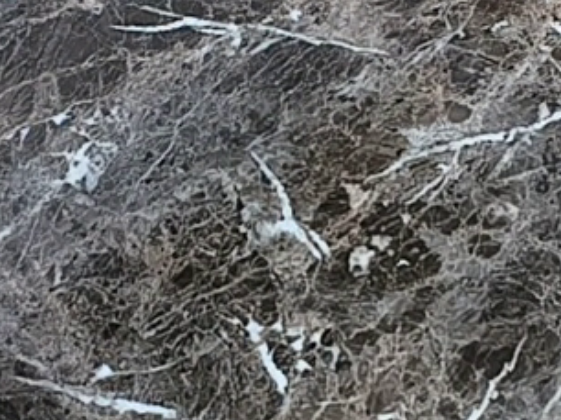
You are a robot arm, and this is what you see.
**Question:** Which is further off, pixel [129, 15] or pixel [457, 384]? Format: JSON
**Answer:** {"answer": "pixel [129, 15]"}

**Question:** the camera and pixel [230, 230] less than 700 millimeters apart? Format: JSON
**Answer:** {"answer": true}

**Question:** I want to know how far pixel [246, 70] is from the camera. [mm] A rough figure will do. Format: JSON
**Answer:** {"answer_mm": 364}

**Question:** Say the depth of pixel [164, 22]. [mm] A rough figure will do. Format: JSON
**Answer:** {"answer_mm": 373}

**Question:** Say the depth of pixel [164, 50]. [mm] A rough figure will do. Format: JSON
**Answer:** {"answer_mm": 366}

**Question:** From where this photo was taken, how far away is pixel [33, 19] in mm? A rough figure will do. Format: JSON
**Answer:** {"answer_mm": 370}

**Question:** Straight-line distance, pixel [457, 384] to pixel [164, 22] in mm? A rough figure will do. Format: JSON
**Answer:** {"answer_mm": 270}

